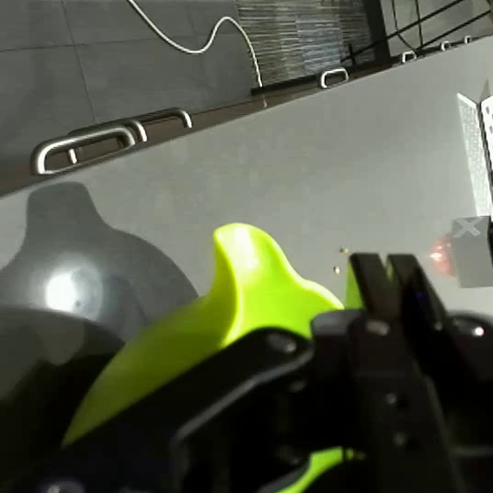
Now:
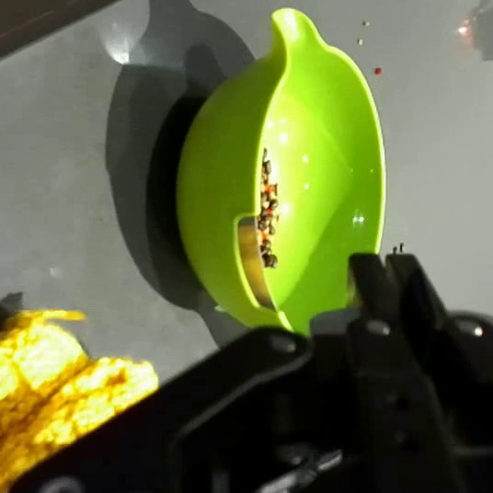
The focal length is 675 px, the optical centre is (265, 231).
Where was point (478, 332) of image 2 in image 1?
on the gripper
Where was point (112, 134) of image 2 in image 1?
out of view
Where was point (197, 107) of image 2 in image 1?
[101, 368]
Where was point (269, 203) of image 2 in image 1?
out of view
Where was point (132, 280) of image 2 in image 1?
out of view
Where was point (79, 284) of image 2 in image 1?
out of view
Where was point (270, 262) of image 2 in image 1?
out of view
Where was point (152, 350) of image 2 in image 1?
out of view
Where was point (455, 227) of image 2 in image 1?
hidden
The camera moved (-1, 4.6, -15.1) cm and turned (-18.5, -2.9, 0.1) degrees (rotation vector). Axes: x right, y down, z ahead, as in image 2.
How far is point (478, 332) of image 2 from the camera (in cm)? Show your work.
Match in image 1: it moves with the camera, so can't triangulate
Depth by eye ≈ 12.6 cm
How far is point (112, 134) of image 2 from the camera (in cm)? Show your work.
Match in image 1: out of view, so can't triangulate
Depth by eye ≈ 38.2 cm
